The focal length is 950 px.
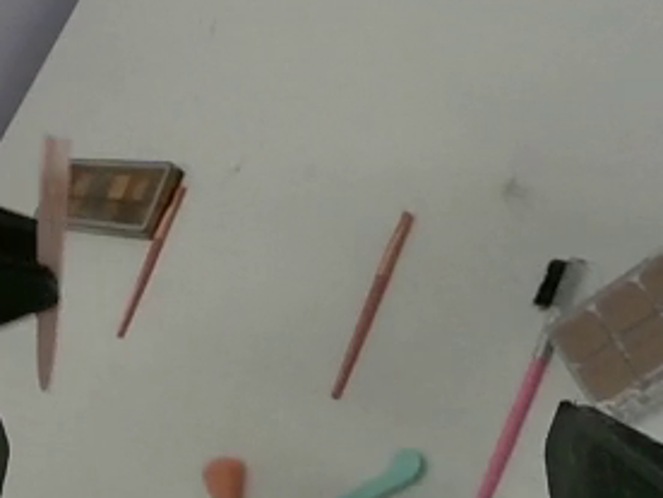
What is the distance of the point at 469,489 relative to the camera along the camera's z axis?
41.1 centimetres

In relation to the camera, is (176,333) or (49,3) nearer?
(176,333)

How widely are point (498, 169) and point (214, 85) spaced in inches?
9.42

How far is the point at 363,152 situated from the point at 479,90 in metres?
0.07

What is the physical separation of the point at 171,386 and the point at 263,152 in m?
0.15

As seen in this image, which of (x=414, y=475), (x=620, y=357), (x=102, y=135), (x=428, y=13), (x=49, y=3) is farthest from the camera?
(x=49, y=3)

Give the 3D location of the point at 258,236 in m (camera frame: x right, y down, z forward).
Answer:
(-0.043, -0.007, 0.553)

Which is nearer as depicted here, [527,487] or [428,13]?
[527,487]

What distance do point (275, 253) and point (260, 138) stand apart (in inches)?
3.47

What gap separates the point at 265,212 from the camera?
0.56 metres

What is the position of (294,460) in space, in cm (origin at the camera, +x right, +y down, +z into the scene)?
(-1.9, 10.5, 46.9)

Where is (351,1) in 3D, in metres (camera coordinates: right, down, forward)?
(0.012, -0.153, 0.597)

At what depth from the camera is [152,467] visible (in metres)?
0.52

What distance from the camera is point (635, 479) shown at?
112 mm

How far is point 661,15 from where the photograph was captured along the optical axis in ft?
1.52

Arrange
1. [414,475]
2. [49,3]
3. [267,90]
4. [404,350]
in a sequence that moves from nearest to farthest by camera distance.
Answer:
[414,475] < [404,350] < [267,90] < [49,3]

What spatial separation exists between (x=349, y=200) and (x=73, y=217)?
0.23m

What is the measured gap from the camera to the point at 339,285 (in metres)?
0.50

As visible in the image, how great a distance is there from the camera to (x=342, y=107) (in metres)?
0.56

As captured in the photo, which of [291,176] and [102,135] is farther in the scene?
[102,135]

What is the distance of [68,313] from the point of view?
0.62 metres

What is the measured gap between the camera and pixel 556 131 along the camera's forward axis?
469 mm

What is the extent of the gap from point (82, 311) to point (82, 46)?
255mm
